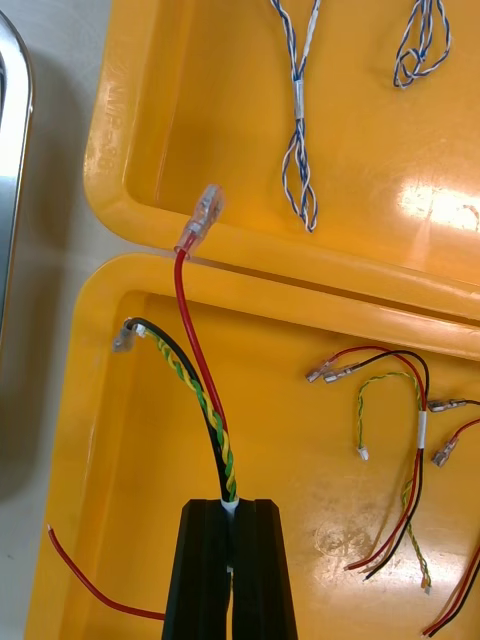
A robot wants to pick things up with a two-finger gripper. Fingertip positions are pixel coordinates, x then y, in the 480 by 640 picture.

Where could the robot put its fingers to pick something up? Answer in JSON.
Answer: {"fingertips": [[332, 338], [346, 388]]}

